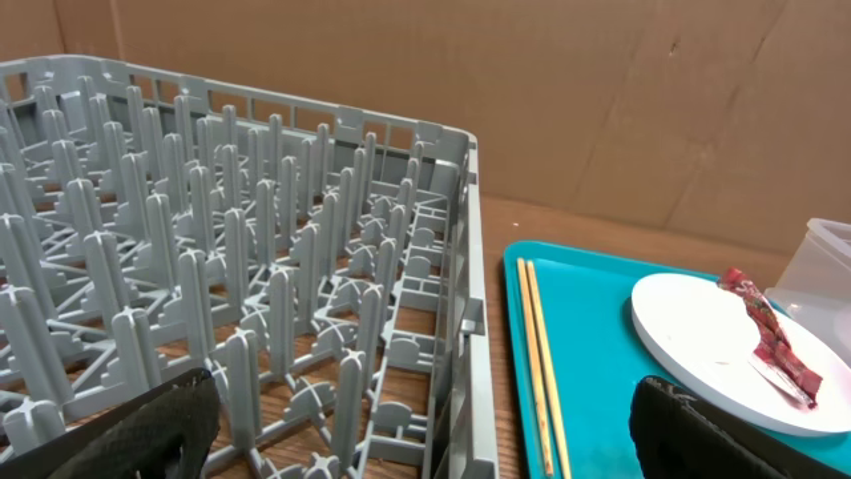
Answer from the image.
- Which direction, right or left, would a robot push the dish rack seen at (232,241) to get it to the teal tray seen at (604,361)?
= right
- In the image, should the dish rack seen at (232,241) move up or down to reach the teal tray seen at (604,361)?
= down
